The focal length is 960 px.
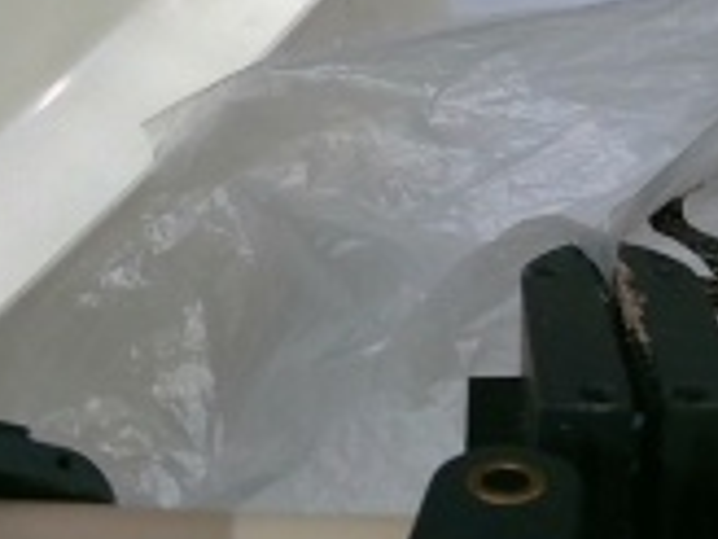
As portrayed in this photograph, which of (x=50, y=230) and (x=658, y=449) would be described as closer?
(x=658, y=449)

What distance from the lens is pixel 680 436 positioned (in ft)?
0.24

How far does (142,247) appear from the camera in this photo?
0.856 feet

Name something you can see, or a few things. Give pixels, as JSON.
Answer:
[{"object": "clear crinkled plastic bag", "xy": [453, 168]}]

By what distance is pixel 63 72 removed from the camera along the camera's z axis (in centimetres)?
44.9

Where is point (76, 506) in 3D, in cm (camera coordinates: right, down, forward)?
(-5.2, 4.4, 19.0)

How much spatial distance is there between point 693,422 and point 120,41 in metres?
0.42

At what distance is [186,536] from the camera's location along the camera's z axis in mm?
183

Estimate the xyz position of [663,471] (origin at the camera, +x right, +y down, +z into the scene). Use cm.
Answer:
(2.4, 1.6, 7.3)

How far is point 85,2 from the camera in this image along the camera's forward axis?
44.6 cm

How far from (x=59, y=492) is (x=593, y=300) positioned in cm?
13.4

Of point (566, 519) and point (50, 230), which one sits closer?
point (566, 519)

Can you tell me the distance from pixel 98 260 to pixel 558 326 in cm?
18.8

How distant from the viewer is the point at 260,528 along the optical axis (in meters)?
0.18

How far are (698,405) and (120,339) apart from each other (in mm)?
214

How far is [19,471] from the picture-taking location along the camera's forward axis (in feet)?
0.63

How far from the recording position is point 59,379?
0.874 feet
